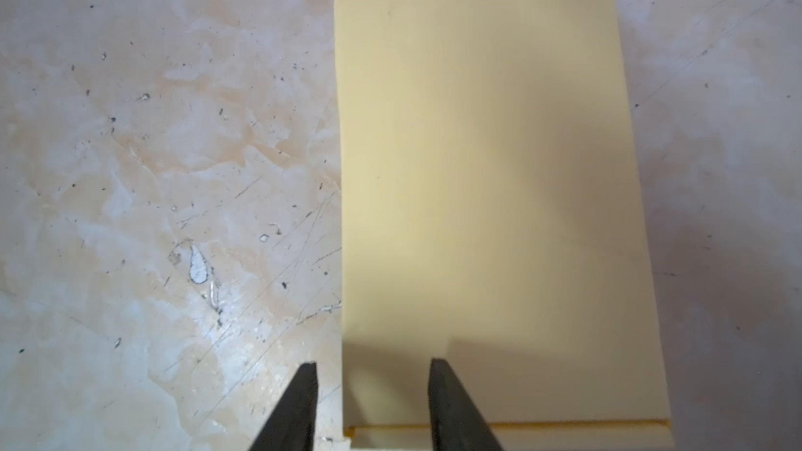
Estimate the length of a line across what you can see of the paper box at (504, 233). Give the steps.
Physical size ≈ 10.1 cm
Edge pixels: (342, 243), (644, 225)
Size in the image = √((644 - 342)² + (243 - 225)²) = 303 px
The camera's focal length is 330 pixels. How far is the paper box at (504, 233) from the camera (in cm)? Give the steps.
Depth = focal length × physical size / size in the image = 330 × 10.1 / 303 = 11.0 cm
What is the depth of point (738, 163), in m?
0.150
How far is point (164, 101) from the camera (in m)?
0.162
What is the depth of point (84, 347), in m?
0.147
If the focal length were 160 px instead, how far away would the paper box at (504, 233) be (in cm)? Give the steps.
Depth = focal length × physical size / size in the image = 160 × 10.1 / 303 = 5.3 cm
